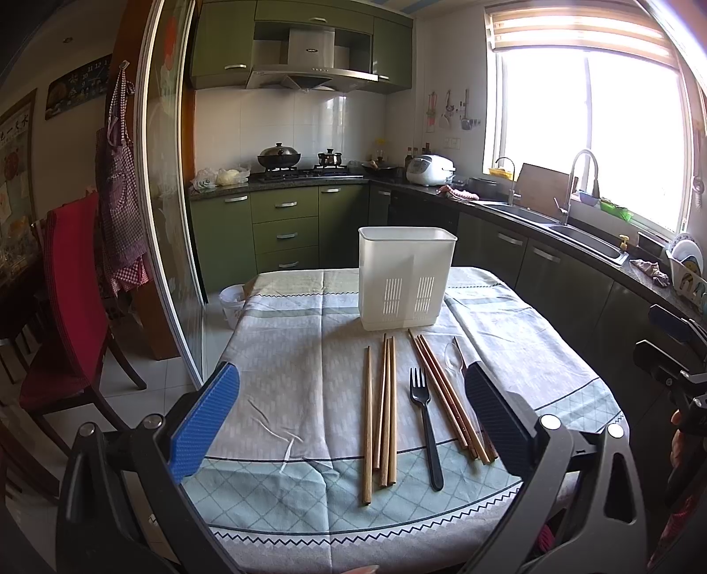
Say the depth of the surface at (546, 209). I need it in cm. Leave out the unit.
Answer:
115.6
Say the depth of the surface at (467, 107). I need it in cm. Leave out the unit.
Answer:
148.4
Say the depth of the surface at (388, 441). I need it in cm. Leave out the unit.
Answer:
25.7
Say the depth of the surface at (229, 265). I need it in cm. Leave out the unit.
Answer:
172.6
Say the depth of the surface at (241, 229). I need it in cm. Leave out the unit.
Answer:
164.9
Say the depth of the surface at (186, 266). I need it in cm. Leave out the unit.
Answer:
130.8
